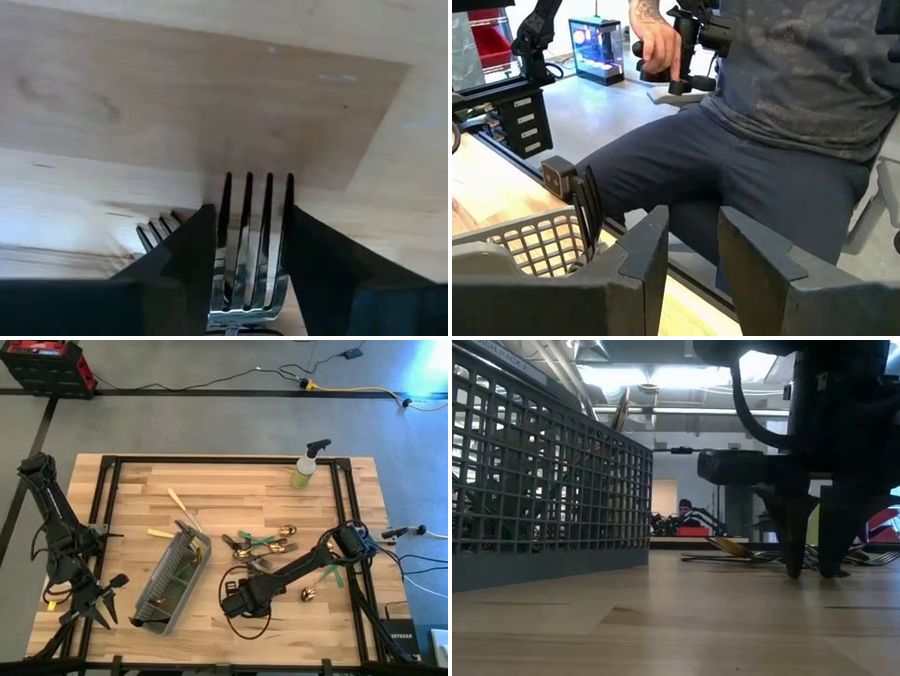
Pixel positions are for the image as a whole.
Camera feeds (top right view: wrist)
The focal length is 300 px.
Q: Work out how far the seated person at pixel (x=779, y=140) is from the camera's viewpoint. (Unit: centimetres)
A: 67.2 centimetres
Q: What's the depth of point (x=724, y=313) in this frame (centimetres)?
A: 31.1 centimetres
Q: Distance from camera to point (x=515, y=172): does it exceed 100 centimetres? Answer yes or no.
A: no
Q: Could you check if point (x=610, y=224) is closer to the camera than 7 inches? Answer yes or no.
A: no
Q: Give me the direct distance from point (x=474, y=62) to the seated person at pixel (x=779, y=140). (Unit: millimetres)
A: 2663 millimetres
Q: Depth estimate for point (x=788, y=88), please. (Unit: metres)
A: 0.642 metres
